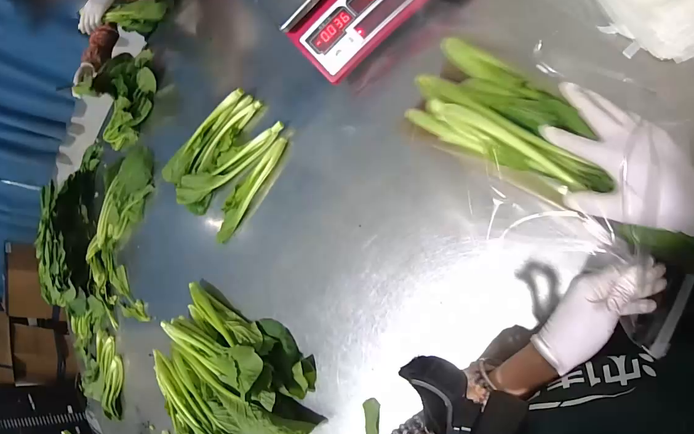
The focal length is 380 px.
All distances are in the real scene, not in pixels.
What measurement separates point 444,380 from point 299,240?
0.362 meters

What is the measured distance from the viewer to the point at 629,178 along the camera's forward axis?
8.72 inches

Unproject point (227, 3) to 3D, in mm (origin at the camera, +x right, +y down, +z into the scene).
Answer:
(-416, -639, 1009)

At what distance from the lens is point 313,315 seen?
0.520 m

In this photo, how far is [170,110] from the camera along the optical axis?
37.63 inches

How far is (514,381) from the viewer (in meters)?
0.273

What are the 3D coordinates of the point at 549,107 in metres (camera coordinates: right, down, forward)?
(0.177, -0.099, 0.290)

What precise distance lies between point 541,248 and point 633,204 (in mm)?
137

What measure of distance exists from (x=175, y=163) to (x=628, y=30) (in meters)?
0.768

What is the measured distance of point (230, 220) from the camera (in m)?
0.629

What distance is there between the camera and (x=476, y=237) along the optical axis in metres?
0.394

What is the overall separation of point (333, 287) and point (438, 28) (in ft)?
1.206

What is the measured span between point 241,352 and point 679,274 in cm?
57.1

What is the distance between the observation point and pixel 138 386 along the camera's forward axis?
0.933m

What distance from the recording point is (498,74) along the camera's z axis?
341mm

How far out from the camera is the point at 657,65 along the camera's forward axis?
28.4 cm

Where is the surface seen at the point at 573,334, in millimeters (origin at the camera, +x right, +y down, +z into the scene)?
(173, 97, 249)
